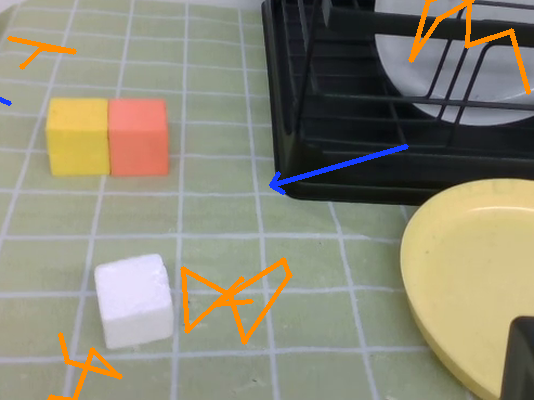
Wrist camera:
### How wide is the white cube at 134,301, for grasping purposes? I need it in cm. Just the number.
3.6

